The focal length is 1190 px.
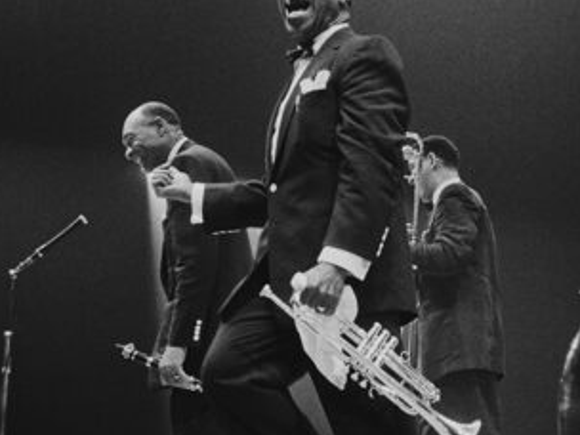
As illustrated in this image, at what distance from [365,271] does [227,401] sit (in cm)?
45

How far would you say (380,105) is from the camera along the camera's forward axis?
112 inches

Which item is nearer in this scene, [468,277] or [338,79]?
[338,79]

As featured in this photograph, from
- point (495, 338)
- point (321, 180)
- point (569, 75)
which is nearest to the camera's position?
point (321, 180)

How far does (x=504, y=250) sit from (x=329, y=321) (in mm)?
3584

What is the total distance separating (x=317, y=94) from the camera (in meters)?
2.91

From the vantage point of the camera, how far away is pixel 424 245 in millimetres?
4431

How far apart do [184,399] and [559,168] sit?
2.52 metres

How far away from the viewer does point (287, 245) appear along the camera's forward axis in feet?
9.31

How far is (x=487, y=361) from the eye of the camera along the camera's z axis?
4.47 m

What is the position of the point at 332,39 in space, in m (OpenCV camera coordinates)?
(0.11, -0.45, 3.03)

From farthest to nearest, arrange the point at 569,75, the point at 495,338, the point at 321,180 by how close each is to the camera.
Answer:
the point at 569,75 > the point at 495,338 > the point at 321,180

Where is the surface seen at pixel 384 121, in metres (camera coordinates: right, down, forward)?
(0.23, -0.23, 2.85)

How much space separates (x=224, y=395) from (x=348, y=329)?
0.33 meters

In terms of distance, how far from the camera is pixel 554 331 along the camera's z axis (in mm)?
6154

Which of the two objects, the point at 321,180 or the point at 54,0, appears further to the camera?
the point at 54,0

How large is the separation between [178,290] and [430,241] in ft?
3.16

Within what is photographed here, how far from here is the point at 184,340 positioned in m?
4.42

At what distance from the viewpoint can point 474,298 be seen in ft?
14.9

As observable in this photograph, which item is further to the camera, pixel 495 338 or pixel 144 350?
pixel 144 350

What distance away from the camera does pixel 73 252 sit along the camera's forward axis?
619cm

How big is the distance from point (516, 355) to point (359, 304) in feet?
11.6

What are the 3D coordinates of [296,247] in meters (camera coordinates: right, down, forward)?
(0.02, 0.07, 2.83)
